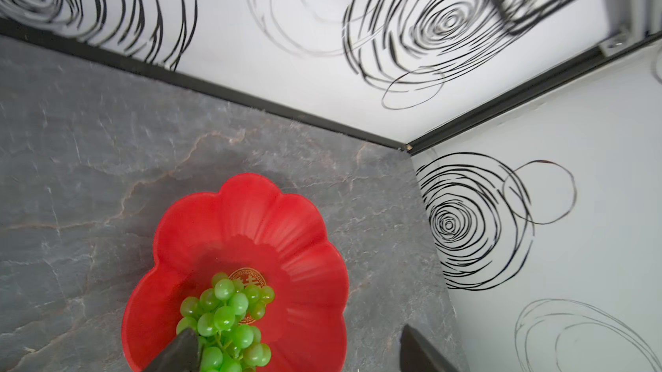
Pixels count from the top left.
(1) The red flower-shaped fruit bowl at [246, 226] is to the right of the end effector, true? Answer yes or no.
Solution: No.
(2) Tell me the distance from the viewpoint to the red flower-shaped fruit bowl at [246, 226]. Answer in cm.
Solution: 33.8 cm.
